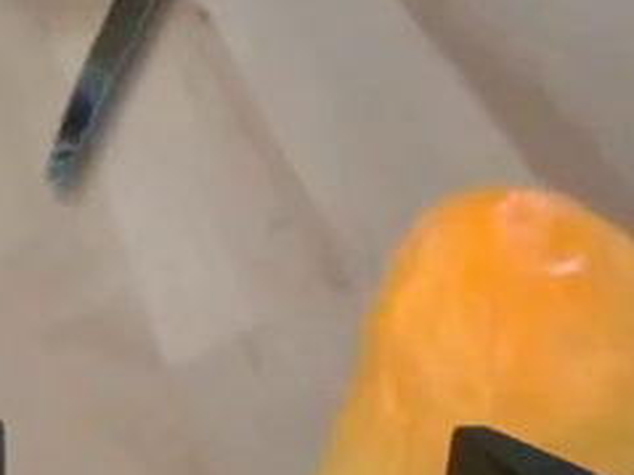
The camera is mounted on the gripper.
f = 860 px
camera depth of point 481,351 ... 0.128m.
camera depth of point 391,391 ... 0.129m.
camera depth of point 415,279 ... 0.139m.
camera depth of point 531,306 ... 0.130m.
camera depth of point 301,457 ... 0.173m.
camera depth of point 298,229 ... 0.206m.
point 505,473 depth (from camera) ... 0.094m.
